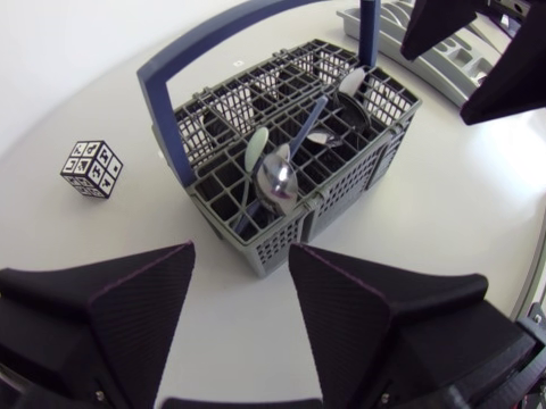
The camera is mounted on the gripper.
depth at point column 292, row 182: 0.16 m
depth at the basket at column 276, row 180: 0.15 m
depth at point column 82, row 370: 0.03 m
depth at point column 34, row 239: 0.29 m
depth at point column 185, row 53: 0.10 m
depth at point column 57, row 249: 0.28 m
